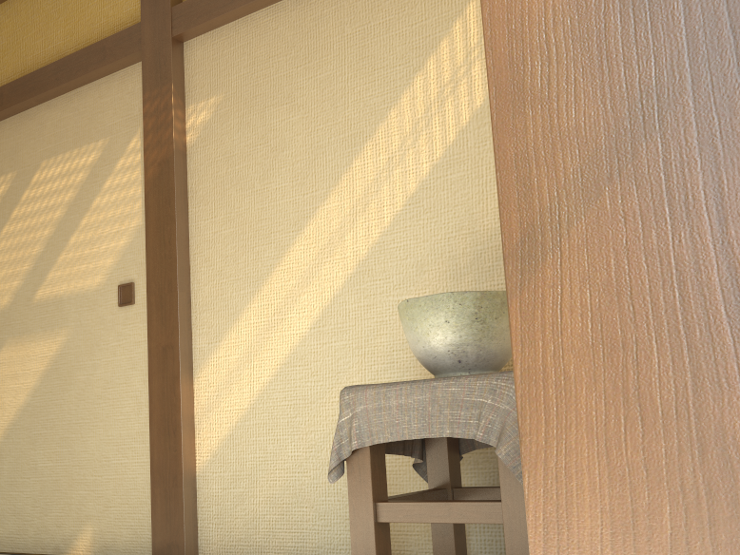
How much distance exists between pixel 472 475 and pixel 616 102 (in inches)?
95.5

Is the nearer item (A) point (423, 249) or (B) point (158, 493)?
(A) point (423, 249)

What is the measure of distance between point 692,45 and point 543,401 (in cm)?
20

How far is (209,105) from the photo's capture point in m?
3.61

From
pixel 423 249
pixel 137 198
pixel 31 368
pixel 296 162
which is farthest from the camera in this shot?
pixel 31 368

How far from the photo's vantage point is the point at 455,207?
2.90 meters

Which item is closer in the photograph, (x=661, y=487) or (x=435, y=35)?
(x=661, y=487)

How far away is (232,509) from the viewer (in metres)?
3.28

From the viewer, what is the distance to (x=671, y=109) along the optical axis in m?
0.43

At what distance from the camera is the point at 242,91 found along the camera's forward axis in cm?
352

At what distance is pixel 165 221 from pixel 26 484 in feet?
5.03

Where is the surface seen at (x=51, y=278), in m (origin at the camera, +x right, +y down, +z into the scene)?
(-1.56, 0.01, 4.07)

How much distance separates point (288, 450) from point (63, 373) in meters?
1.40

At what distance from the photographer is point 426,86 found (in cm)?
303

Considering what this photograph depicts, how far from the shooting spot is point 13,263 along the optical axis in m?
4.25

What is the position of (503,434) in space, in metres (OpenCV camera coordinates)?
(0.31, 0.37, 1.97)

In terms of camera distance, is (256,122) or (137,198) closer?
(256,122)

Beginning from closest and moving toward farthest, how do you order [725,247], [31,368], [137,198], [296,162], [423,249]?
[725,247] → [423,249] → [296,162] → [137,198] → [31,368]

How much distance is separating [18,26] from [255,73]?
5.83 feet

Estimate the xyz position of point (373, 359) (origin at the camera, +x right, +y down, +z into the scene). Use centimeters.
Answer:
(1, 29, 301)

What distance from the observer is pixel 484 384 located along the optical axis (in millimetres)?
2041

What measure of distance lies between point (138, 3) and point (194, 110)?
0.71 metres

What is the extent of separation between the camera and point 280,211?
10.9ft
